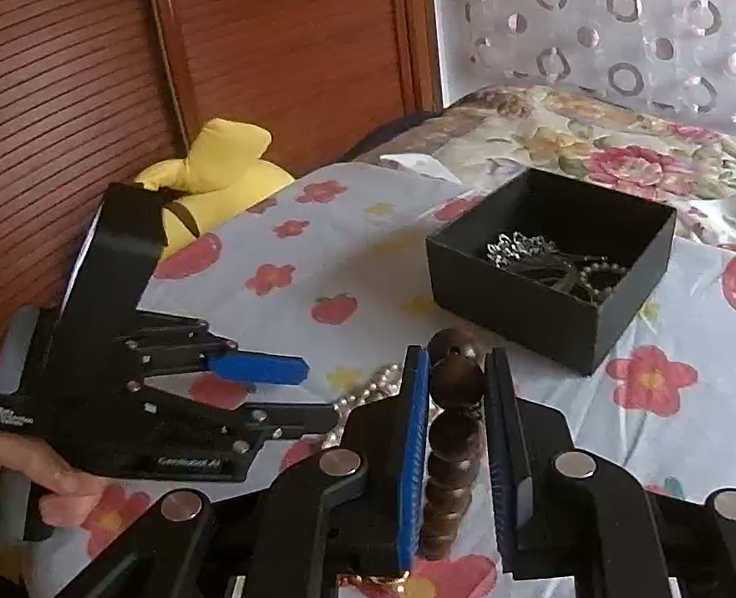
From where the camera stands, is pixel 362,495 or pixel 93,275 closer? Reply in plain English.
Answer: Checking pixel 362,495 against pixel 93,275, the one with less depth is pixel 362,495.
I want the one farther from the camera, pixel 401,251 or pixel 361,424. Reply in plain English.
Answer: As for pixel 401,251 and pixel 361,424, the farther away is pixel 401,251.
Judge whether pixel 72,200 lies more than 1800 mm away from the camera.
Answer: Nope.
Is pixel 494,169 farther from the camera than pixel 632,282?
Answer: Yep.
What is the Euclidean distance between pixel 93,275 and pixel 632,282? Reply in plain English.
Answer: The direct distance between pixel 93,275 and pixel 632,282 works out to 276 mm.
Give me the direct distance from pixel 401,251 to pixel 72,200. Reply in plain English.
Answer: The vector from pixel 401,251 to pixel 72,200 has a length of 713 mm.
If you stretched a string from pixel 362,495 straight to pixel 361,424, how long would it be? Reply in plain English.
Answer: Taking depth into account, pixel 362,495 and pixel 361,424 are 19 mm apart.
